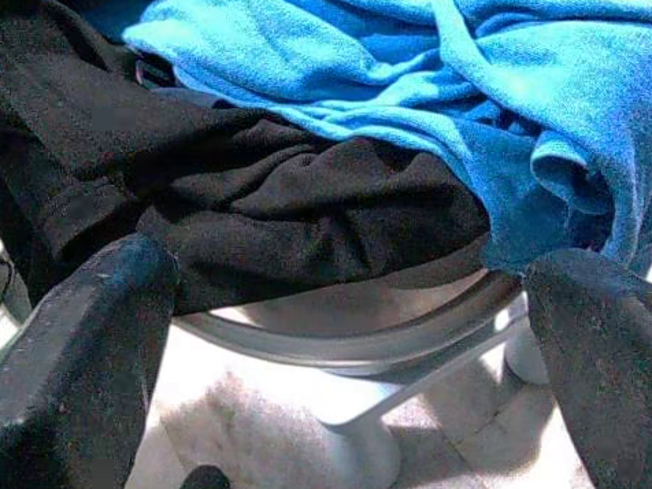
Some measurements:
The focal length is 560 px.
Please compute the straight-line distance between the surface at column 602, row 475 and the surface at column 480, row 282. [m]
0.185 m.
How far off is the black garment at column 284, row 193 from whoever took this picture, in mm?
177 mm.
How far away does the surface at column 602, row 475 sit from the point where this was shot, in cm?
8.2 cm.
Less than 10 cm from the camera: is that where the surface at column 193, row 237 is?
No.
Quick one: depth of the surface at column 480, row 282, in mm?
264 mm.
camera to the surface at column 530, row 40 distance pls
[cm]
15.2 cm.
